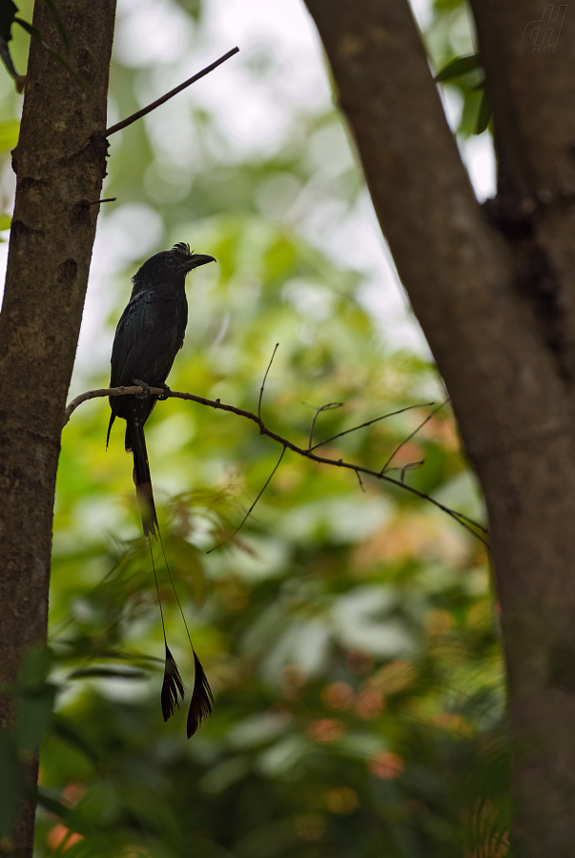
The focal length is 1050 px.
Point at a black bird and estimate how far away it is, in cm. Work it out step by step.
Position in the image: (152, 368)
Edge pixels: (148, 261), (190, 734)
Apparent size = sqrt((190 - 148)**2 + (734 - 261)**2) = 475 px
Real size ~ 58.2 cm
Depth = focal length * real size / apparent size = 1050 * 58.2 / 475 = 128.7 cm
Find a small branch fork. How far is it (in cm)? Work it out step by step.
Position in the image: (309, 449)
Edge pixels: (80, 395), (486, 529)
Apparent size = sqrt((486 - 80)**2 + (529 - 395)**2) = 428 px
Real size ~ 44.3 cm
Depth = focal length * real size / apparent size = 1050 * 44.3 / 428 = 108.7 cm
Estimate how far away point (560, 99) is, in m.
0.88
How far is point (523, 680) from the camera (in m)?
0.84
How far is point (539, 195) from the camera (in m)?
0.88
